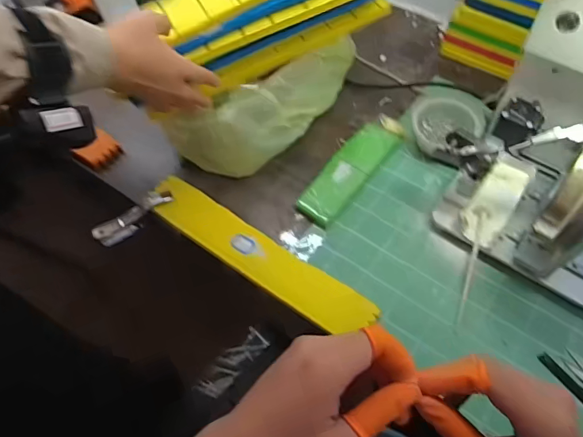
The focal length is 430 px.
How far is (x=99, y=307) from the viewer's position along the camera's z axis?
3.909 ft

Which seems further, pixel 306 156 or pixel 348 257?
pixel 306 156

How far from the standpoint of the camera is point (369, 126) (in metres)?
0.642

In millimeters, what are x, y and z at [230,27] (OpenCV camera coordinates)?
(-70, -224, 506)

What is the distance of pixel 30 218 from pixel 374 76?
0.865m

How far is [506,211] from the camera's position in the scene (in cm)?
52.3

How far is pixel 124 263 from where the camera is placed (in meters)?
1.234

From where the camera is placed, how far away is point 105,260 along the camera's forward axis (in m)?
1.210

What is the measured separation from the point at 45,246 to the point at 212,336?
0.495 meters

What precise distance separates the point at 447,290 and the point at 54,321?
1.001 meters

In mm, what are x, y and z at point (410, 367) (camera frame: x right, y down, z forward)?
(81, 101, 287)

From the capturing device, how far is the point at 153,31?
421 mm

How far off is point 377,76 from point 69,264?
2.998 ft

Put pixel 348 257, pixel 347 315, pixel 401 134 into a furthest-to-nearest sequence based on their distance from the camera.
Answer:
pixel 401 134
pixel 348 257
pixel 347 315

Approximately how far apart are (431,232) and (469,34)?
0.347 m

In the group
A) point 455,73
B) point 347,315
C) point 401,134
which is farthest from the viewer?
point 455,73

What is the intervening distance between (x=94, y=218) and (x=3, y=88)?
928mm

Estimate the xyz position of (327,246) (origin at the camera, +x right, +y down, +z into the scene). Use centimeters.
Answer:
(4.8, 3.7, 56.2)

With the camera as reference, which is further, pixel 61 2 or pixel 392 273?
pixel 61 2

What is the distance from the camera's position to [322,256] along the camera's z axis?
1.834 ft

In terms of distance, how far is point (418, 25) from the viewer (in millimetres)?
770

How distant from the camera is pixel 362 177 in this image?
0.594m

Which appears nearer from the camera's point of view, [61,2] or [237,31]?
[237,31]
